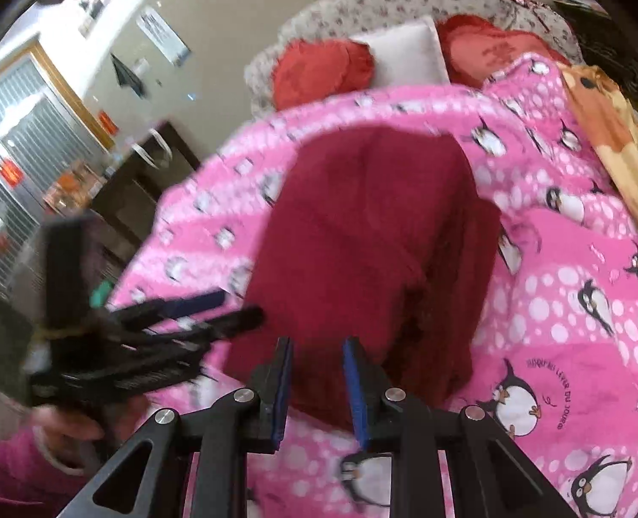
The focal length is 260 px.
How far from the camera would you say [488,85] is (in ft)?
1.16

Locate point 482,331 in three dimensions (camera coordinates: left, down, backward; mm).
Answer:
(-127, 54, -169)

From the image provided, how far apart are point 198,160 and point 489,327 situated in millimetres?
2122

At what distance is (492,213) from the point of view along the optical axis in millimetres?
179

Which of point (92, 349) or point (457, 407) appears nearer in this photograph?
point (92, 349)

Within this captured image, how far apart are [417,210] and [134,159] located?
186.2 centimetres

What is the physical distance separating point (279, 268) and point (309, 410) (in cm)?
10.5

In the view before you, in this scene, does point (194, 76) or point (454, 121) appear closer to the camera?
point (454, 121)

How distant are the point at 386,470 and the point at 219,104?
1784mm

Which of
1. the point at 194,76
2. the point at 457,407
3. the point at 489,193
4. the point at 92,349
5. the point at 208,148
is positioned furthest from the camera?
the point at 208,148

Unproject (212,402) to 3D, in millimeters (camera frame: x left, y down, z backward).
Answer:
(107, 142, -218)

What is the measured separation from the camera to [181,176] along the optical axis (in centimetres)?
194.2

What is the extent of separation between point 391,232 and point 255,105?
1134 mm

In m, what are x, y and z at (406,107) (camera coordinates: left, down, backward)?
(-0.116, -0.203, -0.294)

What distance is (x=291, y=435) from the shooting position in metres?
0.17

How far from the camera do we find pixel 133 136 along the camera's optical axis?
57.08 inches

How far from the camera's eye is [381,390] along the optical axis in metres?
0.08

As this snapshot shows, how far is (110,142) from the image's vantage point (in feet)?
5.56

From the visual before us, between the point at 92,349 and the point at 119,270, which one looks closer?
the point at 92,349

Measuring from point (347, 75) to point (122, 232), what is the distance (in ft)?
4.96

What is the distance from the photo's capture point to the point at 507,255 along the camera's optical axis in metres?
0.19

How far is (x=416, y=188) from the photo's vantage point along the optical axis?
0.16 meters

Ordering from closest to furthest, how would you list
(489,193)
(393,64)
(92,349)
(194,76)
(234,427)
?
1. (234,427)
2. (92,349)
3. (489,193)
4. (393,64)
5. (194,76)
